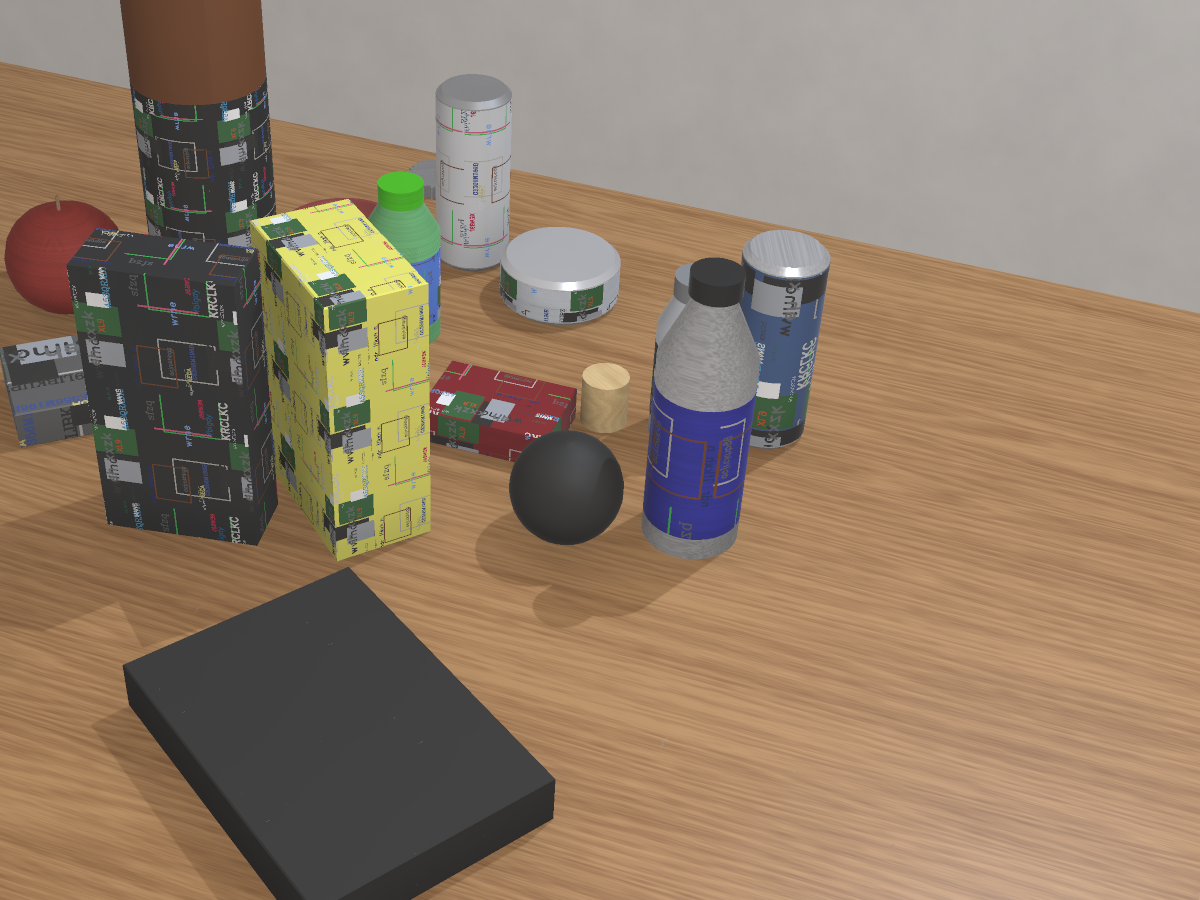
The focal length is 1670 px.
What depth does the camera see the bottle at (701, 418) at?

91.5 centimeters.

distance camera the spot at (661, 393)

92.4 centimeters.

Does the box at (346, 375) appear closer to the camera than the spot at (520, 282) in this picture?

Yes.

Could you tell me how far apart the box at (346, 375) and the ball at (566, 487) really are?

14.0 centimeters.

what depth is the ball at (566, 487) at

93.7 centimeters.

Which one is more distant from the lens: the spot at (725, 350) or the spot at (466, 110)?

The spot at (466, 110).

